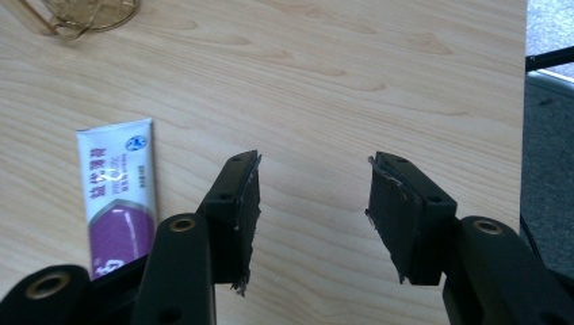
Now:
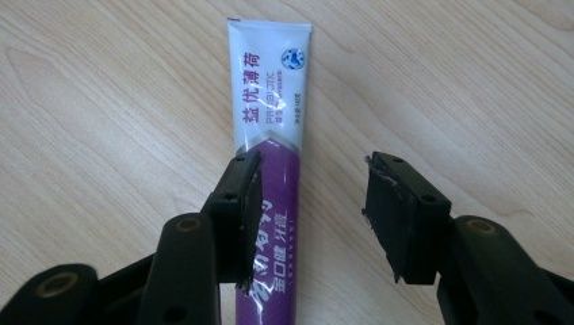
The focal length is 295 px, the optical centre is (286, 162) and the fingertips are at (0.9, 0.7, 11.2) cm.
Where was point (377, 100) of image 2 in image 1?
[218, 155]
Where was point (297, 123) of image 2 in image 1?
[142, 187]
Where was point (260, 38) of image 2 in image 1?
[106, 137]
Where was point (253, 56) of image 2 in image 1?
[100, 149]
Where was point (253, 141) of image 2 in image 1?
[100, 212]
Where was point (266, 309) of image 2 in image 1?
out of view
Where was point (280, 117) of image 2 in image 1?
[126, 186]
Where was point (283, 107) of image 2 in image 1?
[128, 178]
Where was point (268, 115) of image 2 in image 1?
[115, 188]
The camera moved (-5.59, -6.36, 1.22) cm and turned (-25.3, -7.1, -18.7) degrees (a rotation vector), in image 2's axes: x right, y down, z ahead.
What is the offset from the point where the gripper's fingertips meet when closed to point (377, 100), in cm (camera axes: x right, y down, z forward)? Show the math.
Same point in image 1: (218, 155)
Lens distortion: small
With the camera's turn undone = (218, 155) rotated by (25.3, 7.1, 18.7) degrees = (279, -1)
Parallax in y = -1 - 100 = -101 px
Pixels from centre = -1 - 162 = -163 px
Depth = (focal length * move down - pixels from centre * move ahead) / parallax = (295 * (-6.36) - (-163) * 1.22) / (-101) = (-1876.2 - (-198.86)) / (-101) = -1677.34 / (-101) = 16.6 cm
Right of the camera = (x - centre x) * depth / focal length = (377 - 286) * 16.6 / 295 = 5.1 cm
Down from the camera = (y - centre y) * depth / focal length = (100 - 162) * 16.6 / 295 = -3.5 cm
From the fingertips = (right, down, depth) - fingertips = (5.1, -3.5, 16.6) - (0.9, 0.7, 11.2) = (4.2, -4.2, 5.4) cm
Between the fingers? no
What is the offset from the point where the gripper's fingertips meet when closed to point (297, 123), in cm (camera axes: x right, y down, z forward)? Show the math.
Same point in image 1: (142, 187)
Lens distortion: small
With the camera's turn undone = (142, 187) rotated by (25.3, 7.1, 18.7) degrees = (195, 11)
Parallax in y = 11 - 123 = -112 px
Pixels from centre = 11 - 162 = -151 px
Depth = (focal length * move down - pixels from centre * move ahead) / parallax = (295 * (-6.36) - (-151) * 1.22) / (-112) = (-1876.2 - (-184.22)) / (-112) = -1691.98 / (-112) = 15.1 cm
Right of the camera = (x - centre x) * depth / focal length = (297 - 286) * 15.1 / 295 = 0.6 cm
Down from the camera = (y - centre y) * depth / focal length = (123 - 162) * 15.1 / 295 = -2.0 cm
From the fingertips = (right, down, depth) - fingertips = (0.6, -2.0, 15.1) - (0.9, 0.7, 11.2) = (-0.3, -2.7, 3.9) cm
Between the fingers? no
